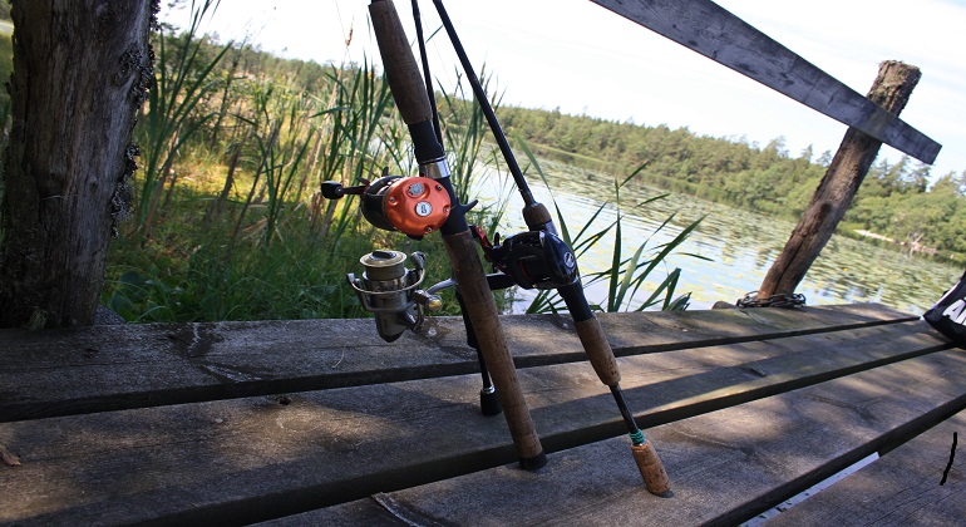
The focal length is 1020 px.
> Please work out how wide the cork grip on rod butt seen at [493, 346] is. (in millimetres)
It's about 28 millimetres across.
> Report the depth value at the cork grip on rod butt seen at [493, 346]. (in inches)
41.0 inches or so.
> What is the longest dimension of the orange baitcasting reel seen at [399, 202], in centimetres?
I'd guess 12.2 centimetres.
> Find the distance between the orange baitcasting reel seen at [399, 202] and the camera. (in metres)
Estimated at 0.968 metres.
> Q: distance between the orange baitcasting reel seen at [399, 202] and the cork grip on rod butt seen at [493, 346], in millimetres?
I get 184 millimetres.
